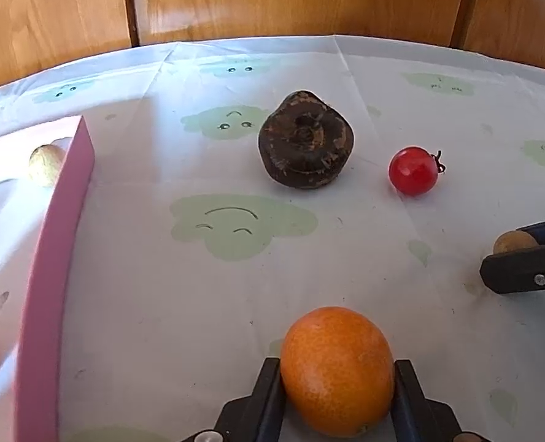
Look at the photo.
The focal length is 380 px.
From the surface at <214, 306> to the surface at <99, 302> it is 5.1 cm.
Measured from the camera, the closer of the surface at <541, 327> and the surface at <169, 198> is the surface at <541, 327>.
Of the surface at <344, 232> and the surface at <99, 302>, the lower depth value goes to the surface at <99, 302>.
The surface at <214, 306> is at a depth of 14.3 cm.
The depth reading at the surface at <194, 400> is 11.5 cm.
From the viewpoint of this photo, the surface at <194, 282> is 15.1 cm away.
